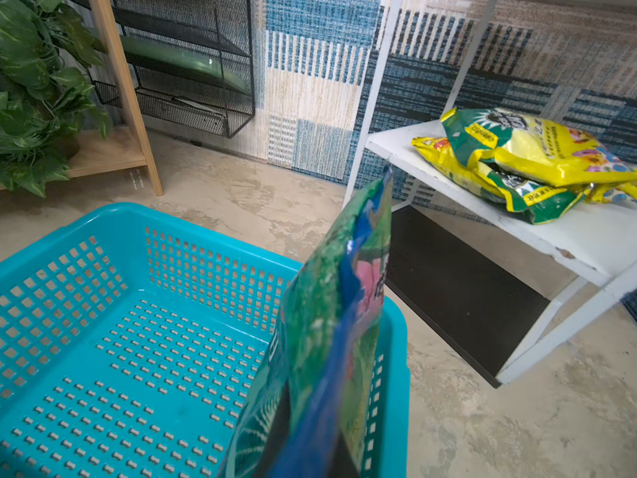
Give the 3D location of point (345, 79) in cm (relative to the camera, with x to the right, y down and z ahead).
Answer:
(5.5, -30.8, 55.6)

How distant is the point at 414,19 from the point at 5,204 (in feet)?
2.475

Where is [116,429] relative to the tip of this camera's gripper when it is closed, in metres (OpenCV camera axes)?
(-0.182, 0.114, 0.144)

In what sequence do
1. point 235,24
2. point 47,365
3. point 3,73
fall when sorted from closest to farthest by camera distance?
point 47,365
point 3,73
point 235,24

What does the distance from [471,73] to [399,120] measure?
0.138m

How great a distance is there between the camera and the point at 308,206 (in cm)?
56.8

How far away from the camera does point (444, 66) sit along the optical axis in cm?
50.7

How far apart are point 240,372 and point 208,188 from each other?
379 millimetres

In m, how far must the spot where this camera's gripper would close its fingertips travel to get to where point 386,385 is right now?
0.141

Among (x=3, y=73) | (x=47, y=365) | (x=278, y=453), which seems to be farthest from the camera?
(x=3, y=73)

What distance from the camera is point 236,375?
0.963ft

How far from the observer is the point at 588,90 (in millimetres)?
473

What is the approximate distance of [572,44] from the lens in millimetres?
445

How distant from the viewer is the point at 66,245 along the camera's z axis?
0.259 m

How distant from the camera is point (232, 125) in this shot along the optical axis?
588mm

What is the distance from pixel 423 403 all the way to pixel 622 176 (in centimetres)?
27.6

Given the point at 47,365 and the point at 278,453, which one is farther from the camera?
the point at 47,365

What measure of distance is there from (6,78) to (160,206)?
0.234m

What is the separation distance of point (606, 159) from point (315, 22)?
490 mm

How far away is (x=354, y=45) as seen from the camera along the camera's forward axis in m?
0.521

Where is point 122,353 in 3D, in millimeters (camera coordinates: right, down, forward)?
(-216, 117, 286)

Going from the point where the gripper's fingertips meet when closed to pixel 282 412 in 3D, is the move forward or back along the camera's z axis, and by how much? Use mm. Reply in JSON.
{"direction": "back", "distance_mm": 37}

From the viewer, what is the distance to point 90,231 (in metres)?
0.277

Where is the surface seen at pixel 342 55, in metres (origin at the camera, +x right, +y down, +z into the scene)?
(0.046, -0.341, 0.534)

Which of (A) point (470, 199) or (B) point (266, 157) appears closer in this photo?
(A) point (470, 199)

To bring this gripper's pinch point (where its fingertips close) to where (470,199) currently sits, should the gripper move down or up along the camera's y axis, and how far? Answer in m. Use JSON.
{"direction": "up", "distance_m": 0.089}

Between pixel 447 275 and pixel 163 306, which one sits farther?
pixel 447 275
